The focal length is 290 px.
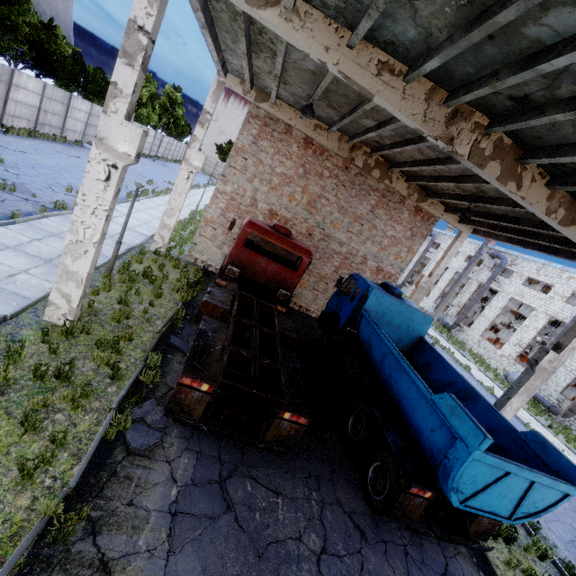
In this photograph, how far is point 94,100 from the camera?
104 feet

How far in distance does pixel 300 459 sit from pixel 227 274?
6406 millimetres

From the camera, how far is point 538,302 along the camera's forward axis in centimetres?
2741

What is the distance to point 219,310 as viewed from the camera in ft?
27.8

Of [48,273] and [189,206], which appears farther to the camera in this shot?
[189,206]

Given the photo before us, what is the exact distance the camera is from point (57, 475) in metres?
4.31

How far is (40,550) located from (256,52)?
11217 millimetres

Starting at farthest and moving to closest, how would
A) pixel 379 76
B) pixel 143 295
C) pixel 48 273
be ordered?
pixel 143 295 > pixel 48 273 > pixel 379 76

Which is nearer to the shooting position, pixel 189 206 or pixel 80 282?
pixel 80 282

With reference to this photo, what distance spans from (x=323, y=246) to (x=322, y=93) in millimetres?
7006

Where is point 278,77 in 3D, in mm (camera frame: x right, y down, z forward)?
(-279, -6202, 8500)

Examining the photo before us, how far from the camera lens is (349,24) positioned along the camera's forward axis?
5.23 meters

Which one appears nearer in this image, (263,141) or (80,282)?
(80,282)

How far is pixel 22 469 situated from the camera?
407 cm

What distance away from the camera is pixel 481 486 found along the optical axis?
5.30 m

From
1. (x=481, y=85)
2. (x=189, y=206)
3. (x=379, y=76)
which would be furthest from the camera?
(x=189, y=206)

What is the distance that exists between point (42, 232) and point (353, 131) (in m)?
12.1

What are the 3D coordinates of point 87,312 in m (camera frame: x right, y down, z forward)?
(-5.33, 0.66, 7.66)

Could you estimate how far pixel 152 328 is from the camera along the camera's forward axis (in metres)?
8.41

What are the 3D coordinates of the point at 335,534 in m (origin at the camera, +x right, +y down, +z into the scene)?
(0.92, 4.80, 5.62)

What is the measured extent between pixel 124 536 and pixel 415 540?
6.01 m

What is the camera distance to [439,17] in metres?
4.18

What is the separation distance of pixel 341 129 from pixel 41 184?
558 inches
